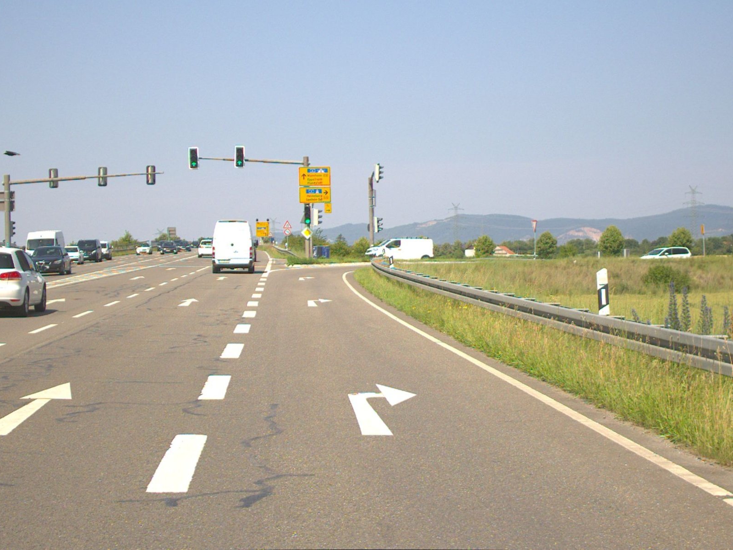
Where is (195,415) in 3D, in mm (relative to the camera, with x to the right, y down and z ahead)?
(-1564, 1277, 14355)

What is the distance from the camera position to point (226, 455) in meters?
11.7

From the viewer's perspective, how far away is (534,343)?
65.9ft

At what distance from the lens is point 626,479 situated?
34.9 feet

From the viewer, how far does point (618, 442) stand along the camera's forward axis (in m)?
12.6

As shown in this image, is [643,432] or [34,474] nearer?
[34,474]

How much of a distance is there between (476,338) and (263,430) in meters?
12.2

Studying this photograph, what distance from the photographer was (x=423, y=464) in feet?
36.8

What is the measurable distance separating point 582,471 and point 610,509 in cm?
167

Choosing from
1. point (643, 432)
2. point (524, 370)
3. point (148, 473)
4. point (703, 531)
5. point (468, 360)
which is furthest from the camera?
point (468, 360)

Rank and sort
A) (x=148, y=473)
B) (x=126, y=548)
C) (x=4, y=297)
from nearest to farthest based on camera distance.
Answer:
(x=126, y=548)
(x=148, y=473)
(x=4, y=297)

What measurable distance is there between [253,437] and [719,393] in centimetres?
375

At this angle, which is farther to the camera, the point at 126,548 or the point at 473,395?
the point at 473,395

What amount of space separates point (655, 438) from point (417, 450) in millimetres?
2091

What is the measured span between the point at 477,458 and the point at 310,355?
419 inches

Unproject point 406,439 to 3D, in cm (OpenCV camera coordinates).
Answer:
(32, 131, 1264)

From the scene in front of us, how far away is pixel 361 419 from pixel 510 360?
7.44m

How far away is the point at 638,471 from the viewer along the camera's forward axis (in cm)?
1096

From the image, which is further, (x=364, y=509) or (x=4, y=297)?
(x=4, y=297)

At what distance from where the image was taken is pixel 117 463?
11173 millimetres

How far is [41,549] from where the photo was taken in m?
7.92

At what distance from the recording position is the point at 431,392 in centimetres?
1681

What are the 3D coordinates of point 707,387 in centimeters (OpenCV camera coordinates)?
(273, 90, 1259)
